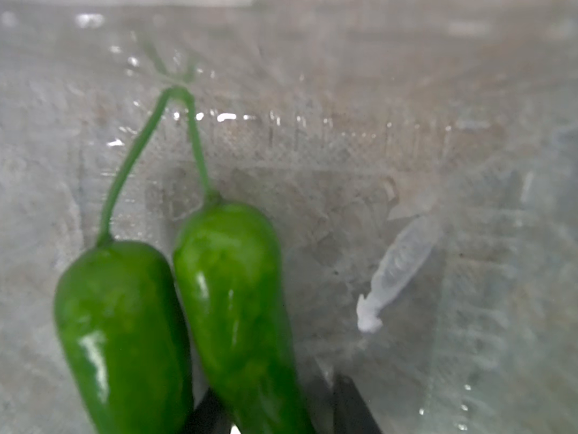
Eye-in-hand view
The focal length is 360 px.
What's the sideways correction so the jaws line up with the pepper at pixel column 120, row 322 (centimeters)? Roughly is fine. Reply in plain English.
From here, 3 cm to the left.

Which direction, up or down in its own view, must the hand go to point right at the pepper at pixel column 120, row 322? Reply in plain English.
Up in the wrist-cam view.

